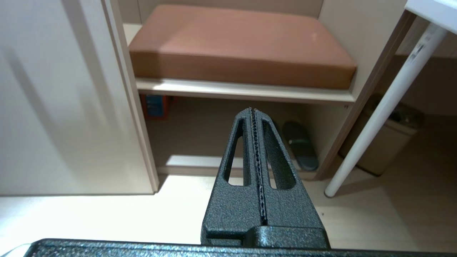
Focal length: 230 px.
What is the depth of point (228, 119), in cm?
114.3
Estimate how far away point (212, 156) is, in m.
0.988
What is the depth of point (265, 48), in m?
0.722
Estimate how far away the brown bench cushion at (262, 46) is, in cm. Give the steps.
Physical span ≈ 67.8 cm
Endpoints: (133, 39), (345, 52)
Span in the image = sqrt((345 - 133)^2 + (52 - 39)^2) = 212 px
Depth = focal length * physical span / span in the image = 230 * 67.8 / 212 = 73.6 cm
